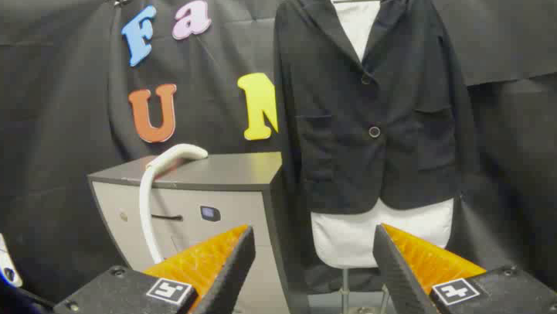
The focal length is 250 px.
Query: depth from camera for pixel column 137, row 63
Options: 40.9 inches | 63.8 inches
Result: 40.9 inches
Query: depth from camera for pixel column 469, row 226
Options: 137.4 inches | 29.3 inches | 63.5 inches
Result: 29.3 inches
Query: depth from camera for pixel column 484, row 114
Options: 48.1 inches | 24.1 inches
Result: 24.1 inches
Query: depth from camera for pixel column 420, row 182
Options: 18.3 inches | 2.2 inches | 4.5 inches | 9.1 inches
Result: 18.3 inches
